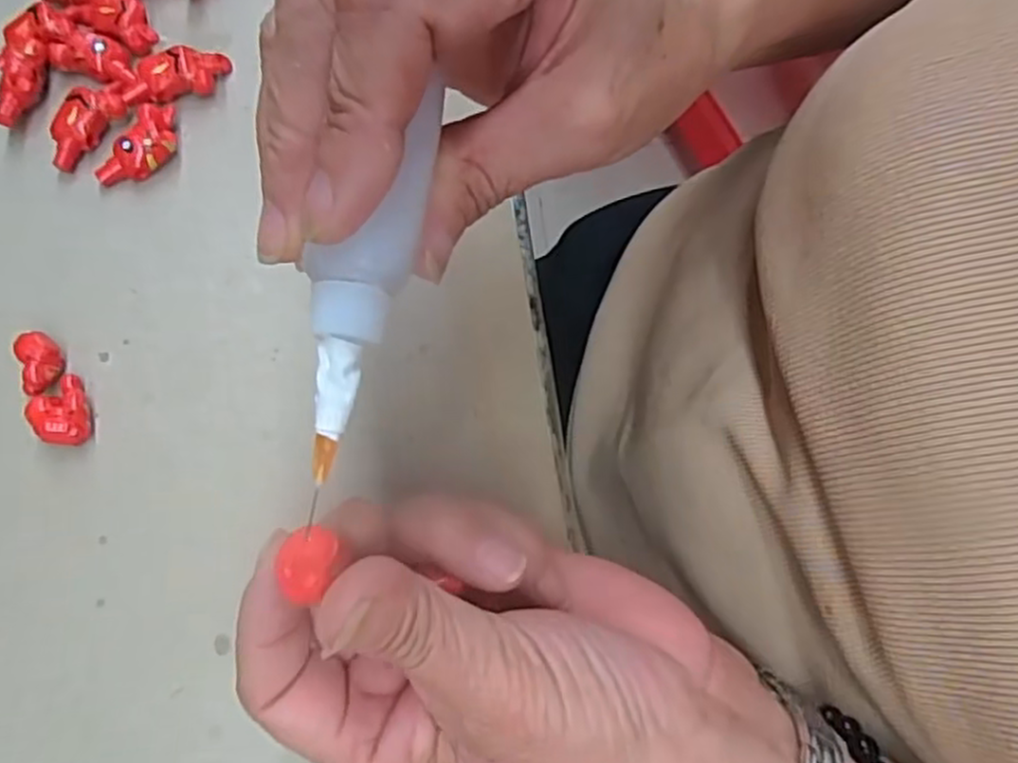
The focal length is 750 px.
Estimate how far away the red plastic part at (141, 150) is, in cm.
28.4
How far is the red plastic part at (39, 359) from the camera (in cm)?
25.8
